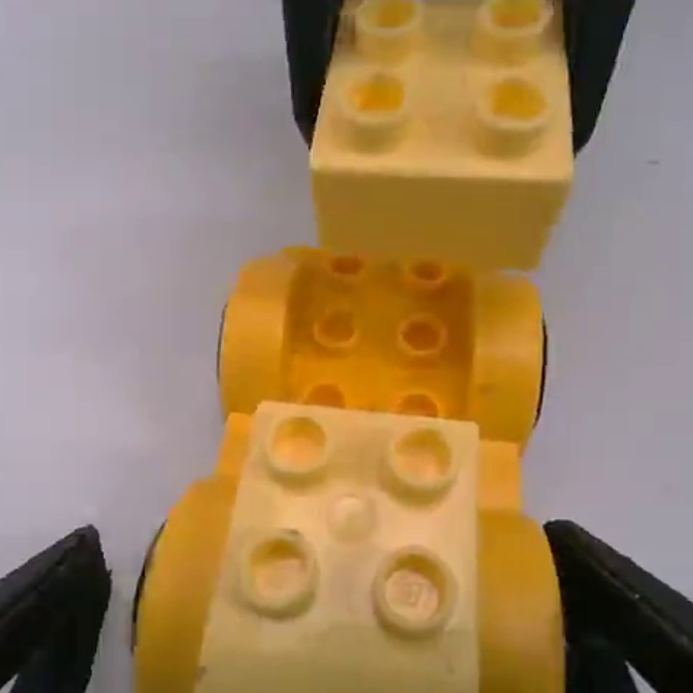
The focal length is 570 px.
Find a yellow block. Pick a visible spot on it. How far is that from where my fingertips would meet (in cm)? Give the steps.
Where the fingertips would meet: at (324, 554), depth ≈ 9.5 cm
Yellow block: at (443, 158), depth ≈ 7.1 cm
Ahead = object depth - fingertip depth = 7.1 - 9.5 = -2.4 cm
Right of the fingertips ≈ 1.5 cm
Down from the fingertips ≈ -5.8 cm
Distance = sqrt(ahead^2 + right^2 + down^2) = sqrt((-2.4)^2 + 1.5^2 + (-5.8)^2) = 6.5 cm
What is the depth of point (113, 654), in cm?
10.2
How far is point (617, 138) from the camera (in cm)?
17.0
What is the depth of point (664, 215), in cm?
15.2
